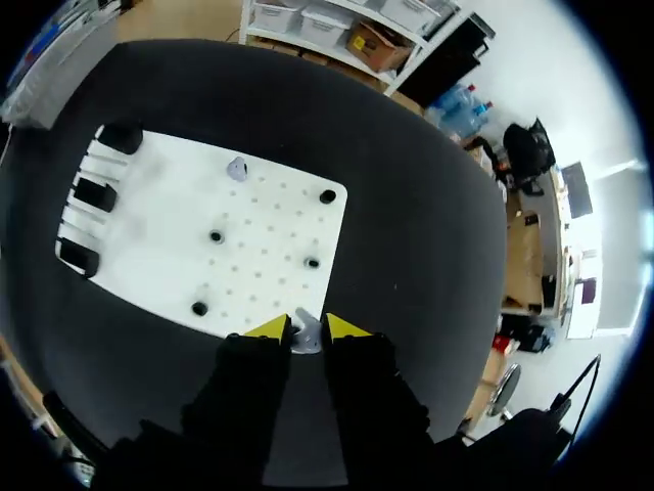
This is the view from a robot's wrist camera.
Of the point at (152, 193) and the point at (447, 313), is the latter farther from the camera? Yes.
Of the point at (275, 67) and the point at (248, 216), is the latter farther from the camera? No.
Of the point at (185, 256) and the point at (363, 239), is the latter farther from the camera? Yes.
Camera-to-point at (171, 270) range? It's roughly 148 mm from the lens.
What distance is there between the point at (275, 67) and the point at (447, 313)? Roughly 386 mm.
